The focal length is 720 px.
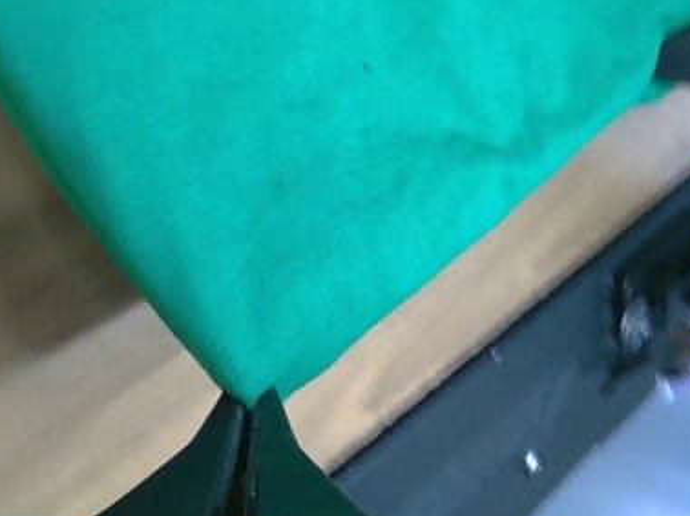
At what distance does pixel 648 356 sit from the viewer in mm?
431

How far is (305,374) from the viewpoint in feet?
0.534

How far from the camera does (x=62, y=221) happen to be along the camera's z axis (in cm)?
16.5

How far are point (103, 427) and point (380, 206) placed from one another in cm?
9.5

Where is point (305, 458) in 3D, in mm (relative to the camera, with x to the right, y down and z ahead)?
(-6, 29, 100)

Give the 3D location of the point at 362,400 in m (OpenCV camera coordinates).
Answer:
(0.006, 0.053, 0.264)

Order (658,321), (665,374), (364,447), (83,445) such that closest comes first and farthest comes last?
(83,445), (364,447), (658,321), (665,374)

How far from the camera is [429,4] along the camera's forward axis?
0.204 meters

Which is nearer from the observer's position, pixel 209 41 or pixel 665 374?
pixel 209 41

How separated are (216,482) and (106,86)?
0.090 meters

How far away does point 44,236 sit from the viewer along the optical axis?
0.163 meters

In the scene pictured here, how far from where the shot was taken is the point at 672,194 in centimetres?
40.4

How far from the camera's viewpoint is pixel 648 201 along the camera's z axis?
38.9 centimetres

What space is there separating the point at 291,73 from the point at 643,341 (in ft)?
1.034

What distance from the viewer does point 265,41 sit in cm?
17.0

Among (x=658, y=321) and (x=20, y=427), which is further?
(x=658, y=321)

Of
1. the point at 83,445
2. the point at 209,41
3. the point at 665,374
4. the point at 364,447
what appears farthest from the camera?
the point at 665,374

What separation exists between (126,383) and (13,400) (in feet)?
0.103

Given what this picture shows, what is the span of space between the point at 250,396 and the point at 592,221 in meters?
0.257

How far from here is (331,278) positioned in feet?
0.563

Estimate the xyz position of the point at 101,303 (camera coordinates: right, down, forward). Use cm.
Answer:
(-6.2, 1.2, 17.8)

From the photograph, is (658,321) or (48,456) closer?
(48,456)

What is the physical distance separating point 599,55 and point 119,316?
0.169m
